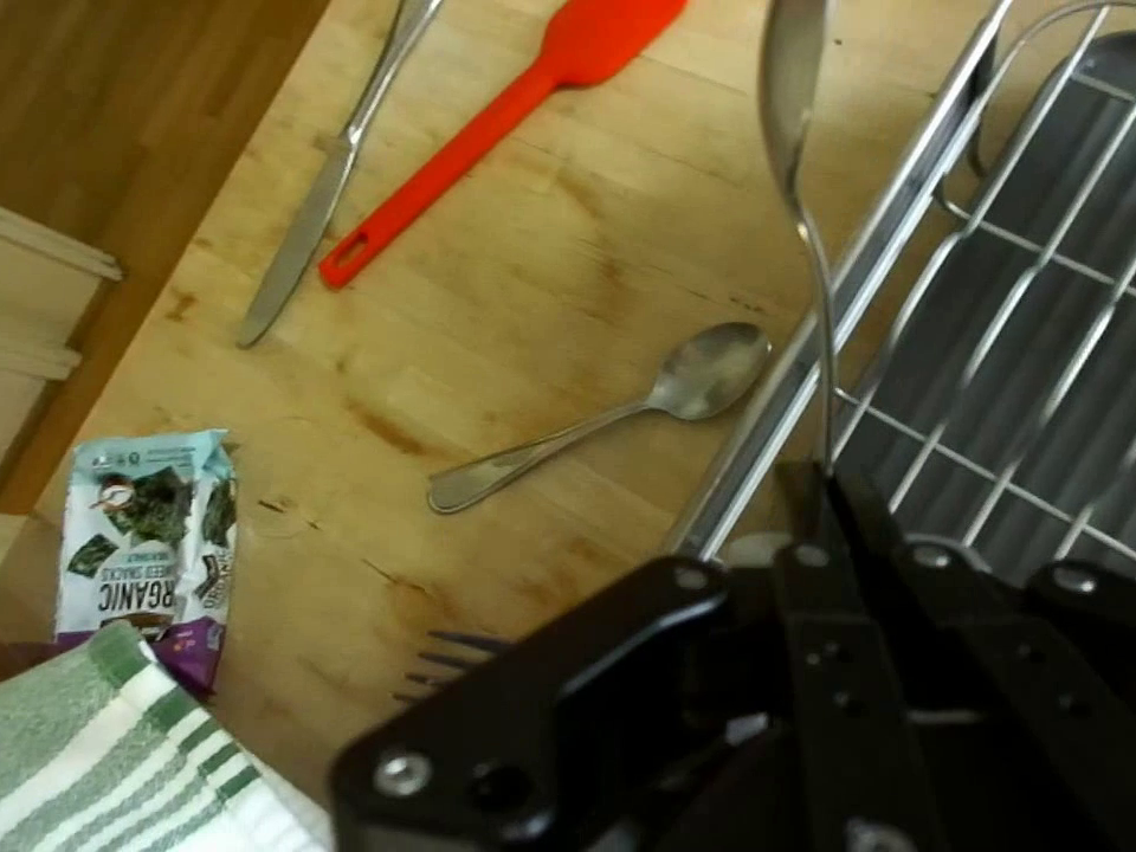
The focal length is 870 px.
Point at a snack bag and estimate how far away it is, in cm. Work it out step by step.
Location: (148, 531)
Endpoints: (60, 546), (233, 564)
Size in the image = √((233 − 60)² + (564 − 546)²) = 174 px
Physical size ≈ 9.0 cm
Distance from the camera = focal length × physical size ÷ size in the image = 870 × 9.0 ÷ 174 = 45.0 cm
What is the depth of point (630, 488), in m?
0.429
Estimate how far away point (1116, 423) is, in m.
0.333
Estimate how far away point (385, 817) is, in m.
0.080
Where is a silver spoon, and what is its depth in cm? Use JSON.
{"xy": [798, 99], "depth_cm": 15.8}
